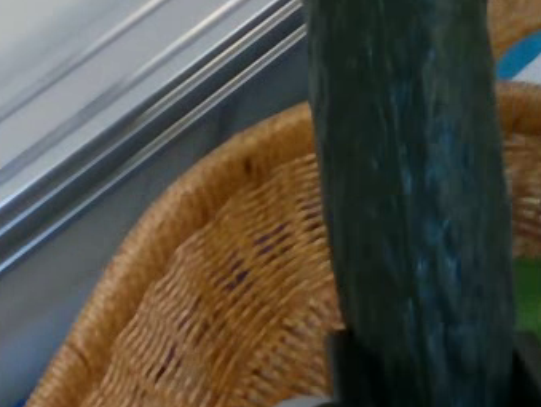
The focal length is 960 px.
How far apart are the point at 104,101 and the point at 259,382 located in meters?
0.184

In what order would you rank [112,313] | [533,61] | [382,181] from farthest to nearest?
[533,61] → [112,313] → [382,181]

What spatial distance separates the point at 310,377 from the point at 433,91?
247 mm

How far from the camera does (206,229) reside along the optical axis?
14.29 inches

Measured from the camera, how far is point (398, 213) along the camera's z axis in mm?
149

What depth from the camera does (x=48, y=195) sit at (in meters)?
0.472

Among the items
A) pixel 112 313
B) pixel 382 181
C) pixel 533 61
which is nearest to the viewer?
pixel 382 181

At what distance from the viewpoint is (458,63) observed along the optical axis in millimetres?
147

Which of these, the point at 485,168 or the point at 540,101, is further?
the point at 540,101

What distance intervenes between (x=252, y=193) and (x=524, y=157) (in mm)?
107

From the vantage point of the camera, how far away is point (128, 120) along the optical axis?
48.1cm

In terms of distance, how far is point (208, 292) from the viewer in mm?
366

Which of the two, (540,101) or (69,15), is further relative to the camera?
(69,15)

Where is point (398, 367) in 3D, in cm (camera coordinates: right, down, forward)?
(2.0, 2.6, 15.4)

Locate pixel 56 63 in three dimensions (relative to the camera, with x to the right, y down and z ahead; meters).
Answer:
(-0.111, -0.073, 0.501)

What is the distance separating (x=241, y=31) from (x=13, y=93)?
0.396ft

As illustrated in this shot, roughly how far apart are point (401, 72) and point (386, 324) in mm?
40

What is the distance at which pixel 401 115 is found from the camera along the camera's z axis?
0.481 ft

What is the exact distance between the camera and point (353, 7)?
0.147 meters

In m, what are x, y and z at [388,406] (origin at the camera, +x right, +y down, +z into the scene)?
(0.019, 0.033, 0.157)

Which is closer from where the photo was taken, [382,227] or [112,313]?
[382,227]

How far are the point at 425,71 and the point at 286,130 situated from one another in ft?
0.745

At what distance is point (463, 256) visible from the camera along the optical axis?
15.0 cm
